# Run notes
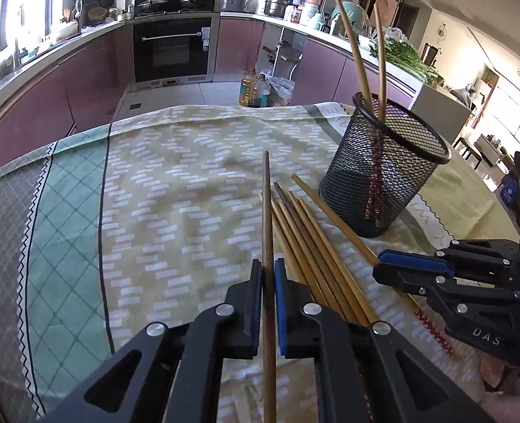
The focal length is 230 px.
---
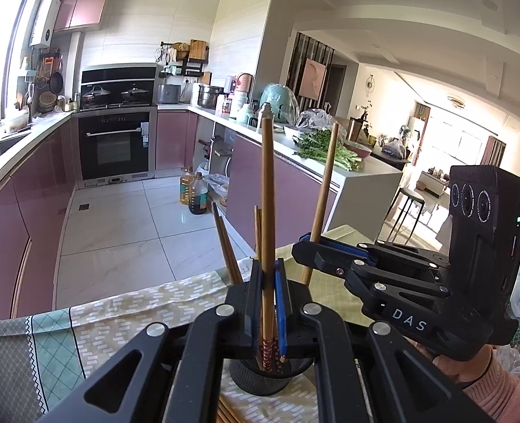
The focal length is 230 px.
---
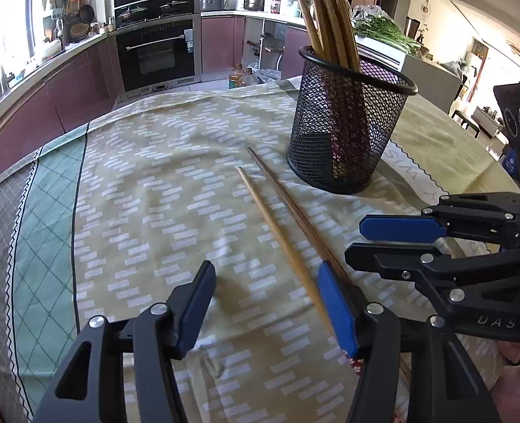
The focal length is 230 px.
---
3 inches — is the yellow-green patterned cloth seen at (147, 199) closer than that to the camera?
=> no
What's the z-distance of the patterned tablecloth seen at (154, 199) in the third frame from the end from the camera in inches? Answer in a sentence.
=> It's 6.6 inches away.
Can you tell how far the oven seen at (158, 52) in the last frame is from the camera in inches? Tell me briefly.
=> Looks like 61.2 inches.
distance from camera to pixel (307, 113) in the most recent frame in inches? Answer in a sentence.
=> That's 5.6 inches.
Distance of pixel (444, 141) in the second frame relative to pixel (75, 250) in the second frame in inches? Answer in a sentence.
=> They're about 300.5 inches apart.
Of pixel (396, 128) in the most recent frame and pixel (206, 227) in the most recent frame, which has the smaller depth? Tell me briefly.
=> Going with pixel (206, 227) in the most recent frame.
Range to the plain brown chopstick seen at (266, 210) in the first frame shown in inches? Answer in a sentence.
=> That's 6.0 inches.
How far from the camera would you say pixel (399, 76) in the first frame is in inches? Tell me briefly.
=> About 22.4 inches.
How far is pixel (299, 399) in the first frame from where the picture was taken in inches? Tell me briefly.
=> Depth: 3.8 inches.
